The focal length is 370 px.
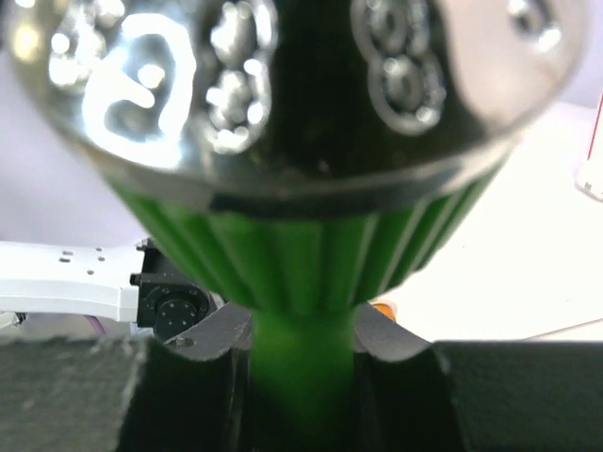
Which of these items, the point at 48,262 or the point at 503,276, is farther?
the point at 503,276

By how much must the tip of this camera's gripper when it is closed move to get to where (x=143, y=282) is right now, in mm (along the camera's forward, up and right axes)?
(191, -30, -146)

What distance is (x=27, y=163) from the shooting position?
21.42 inches

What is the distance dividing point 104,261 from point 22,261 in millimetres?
65

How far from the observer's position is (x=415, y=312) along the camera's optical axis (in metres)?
0.423

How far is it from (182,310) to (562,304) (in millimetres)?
390

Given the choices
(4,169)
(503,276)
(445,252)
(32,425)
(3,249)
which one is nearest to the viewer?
(32,425)

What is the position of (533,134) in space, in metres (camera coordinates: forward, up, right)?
(0.648, 0.172, 0.411)

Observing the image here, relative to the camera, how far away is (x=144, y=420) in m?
0.042

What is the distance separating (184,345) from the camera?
7.4 cm

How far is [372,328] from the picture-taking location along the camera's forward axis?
3.34 inches

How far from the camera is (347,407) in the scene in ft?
0.256

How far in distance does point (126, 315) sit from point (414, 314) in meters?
0.305

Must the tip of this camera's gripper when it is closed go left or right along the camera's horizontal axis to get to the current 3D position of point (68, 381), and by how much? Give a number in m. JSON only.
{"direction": "left", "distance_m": 0.019}

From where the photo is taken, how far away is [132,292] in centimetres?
34.2

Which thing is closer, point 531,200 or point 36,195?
point 531,200

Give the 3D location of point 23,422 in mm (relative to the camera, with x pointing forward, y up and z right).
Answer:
(29, -15, -22)

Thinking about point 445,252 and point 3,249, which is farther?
point 445,252

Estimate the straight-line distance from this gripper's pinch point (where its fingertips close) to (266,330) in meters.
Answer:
0.079

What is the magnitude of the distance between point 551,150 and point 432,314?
1.284ft

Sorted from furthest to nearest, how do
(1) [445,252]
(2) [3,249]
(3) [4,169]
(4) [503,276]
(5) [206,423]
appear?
(3) [4,169]
(1) [445,252]
(4) [503,276]
(2) [3,249]
(5) [206,423]

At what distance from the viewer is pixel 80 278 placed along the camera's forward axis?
33.2cm

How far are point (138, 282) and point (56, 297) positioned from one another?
0.237 feet

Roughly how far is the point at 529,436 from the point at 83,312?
390 millimetres

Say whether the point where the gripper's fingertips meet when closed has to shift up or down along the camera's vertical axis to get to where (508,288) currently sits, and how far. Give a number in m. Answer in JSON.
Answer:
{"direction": "down", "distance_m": 0.048}

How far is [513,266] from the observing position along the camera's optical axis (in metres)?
0.437

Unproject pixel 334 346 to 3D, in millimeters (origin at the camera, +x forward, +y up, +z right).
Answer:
(72, -23, 6)
